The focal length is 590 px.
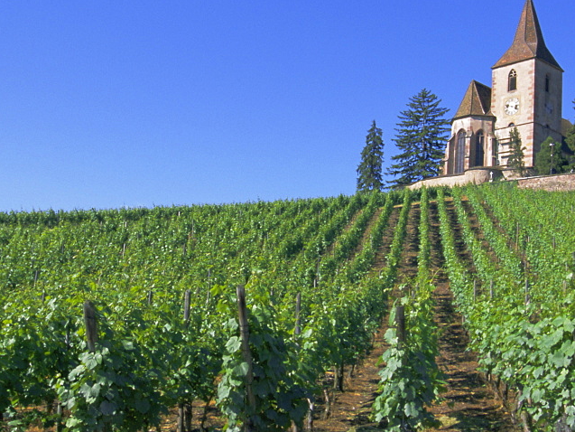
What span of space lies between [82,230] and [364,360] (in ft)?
62.7

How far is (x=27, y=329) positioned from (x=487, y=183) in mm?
39572

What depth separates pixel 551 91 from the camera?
55.1 m

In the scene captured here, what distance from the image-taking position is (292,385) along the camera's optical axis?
20.5 ft

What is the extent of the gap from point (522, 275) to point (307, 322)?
1142cm

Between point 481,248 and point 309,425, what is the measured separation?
16.7 metres

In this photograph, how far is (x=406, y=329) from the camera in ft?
20.3

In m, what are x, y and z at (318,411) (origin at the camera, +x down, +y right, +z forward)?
(3.21, 0.51, 9.72)

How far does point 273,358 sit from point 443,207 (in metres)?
30.9

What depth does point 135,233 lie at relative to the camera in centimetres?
2796

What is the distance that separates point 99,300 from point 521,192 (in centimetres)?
3434

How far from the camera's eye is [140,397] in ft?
19.0

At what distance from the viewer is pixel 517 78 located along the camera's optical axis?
180 ft

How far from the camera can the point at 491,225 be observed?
88.2 feet

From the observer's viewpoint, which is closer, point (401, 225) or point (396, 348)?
point (396, 348)

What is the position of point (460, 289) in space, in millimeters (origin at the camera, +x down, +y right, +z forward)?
(1860, 4375, 14662)

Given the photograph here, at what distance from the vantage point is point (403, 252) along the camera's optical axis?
25.7 metres

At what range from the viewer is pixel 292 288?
485 inches

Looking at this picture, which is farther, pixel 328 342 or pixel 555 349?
pixel 328 342

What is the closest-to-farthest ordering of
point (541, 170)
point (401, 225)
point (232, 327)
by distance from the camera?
point (232, 327), point (401, 225), point (541, 170)

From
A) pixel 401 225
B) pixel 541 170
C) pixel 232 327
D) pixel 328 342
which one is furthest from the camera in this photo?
pixel 541 170

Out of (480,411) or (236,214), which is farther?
(236,214)

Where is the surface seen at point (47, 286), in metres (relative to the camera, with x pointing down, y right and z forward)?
(1.38, -4.68, 12.12)
